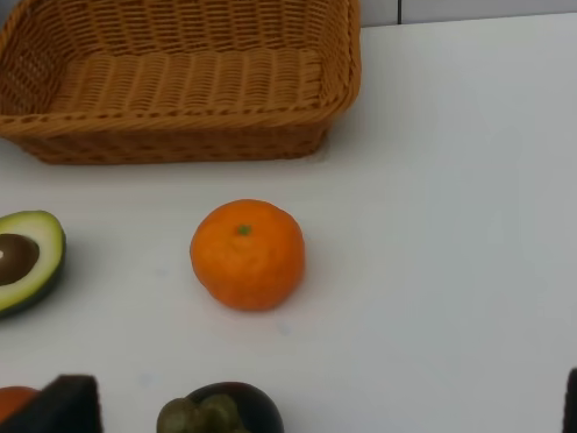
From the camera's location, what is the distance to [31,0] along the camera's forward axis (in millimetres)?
648

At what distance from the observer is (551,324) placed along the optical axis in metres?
0.425

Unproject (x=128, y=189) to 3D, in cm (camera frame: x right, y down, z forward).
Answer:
(-12.6, -2.2, 56.0)

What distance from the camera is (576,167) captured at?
0.515m

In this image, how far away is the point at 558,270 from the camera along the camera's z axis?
45.3cm

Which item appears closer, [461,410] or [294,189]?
[461,410]

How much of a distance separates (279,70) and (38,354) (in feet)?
1.076

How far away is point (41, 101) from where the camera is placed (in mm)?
637

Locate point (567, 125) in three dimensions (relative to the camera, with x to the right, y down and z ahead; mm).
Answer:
(218, -71, 548)

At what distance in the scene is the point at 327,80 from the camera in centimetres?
59.9

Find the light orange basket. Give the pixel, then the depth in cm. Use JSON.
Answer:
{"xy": [162, 75], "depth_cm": 66.2}

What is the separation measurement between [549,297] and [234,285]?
0.198 meters

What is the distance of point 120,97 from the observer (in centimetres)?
64.6

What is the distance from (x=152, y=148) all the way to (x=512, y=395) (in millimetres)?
318

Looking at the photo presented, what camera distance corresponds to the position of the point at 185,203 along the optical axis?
541 millimetres

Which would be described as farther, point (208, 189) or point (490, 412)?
point (208, 189)

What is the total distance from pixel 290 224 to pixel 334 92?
0.113 metres

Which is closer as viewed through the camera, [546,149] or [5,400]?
[5,400]
